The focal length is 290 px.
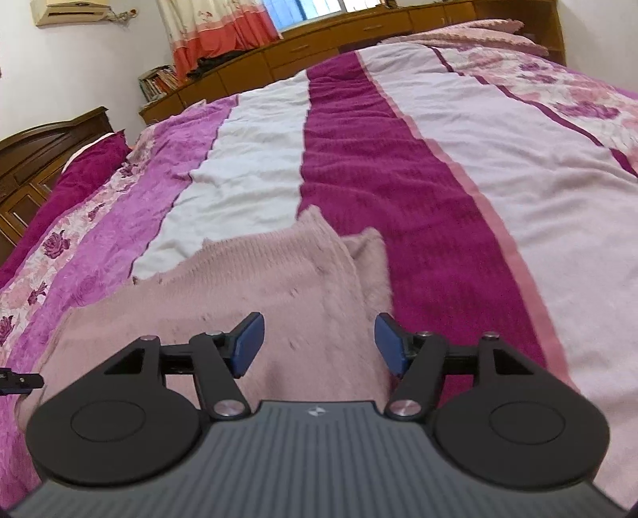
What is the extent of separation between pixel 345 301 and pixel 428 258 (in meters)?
0.075

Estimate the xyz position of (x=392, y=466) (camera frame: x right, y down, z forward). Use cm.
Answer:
(1.3, 3.7, 4.0)

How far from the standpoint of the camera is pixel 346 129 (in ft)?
1.687

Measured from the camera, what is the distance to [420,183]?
29.0cm

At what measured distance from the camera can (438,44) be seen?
0.693 m

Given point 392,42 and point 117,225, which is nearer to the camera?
point 117,225

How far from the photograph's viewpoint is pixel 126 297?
341 millimetres

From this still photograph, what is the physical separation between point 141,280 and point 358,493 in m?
0.418

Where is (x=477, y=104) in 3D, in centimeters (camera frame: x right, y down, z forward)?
(26.9, -24.5, 41.0)

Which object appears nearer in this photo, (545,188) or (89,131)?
(545,188)

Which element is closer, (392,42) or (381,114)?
(381,114)

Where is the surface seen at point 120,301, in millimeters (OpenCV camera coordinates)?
(-272, 72, 340)

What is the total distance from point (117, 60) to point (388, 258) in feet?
9.631

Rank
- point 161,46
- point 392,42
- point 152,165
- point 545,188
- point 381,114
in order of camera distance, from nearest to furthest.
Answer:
point 545,188 < point 381,114 < point 392,42 < point 152,165 < point 161,46

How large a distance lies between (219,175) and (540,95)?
0.629 metres

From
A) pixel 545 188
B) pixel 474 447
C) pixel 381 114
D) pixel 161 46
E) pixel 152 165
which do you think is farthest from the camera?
pixel 161 46

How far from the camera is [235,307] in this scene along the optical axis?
0.820 feet

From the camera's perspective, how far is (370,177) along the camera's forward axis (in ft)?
1.109

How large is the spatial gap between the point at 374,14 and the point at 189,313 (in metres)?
2.424

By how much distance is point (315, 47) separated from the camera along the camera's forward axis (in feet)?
6.210

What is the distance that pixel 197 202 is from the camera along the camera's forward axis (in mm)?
516

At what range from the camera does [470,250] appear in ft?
0.690

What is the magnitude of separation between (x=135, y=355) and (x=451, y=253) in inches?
8.51
